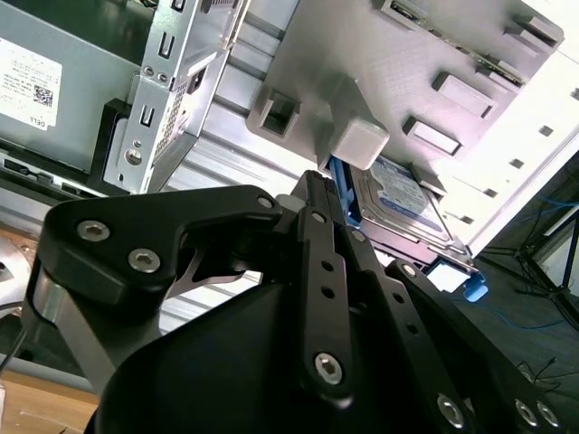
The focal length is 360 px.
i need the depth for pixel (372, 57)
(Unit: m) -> About 0.32 m.
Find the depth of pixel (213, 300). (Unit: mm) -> 497 mm from the camera.
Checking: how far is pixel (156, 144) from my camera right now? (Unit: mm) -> Close to 198 mm.
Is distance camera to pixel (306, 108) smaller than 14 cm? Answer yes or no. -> no
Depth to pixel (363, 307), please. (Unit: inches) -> 4 in or so.
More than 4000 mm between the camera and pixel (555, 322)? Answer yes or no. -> no
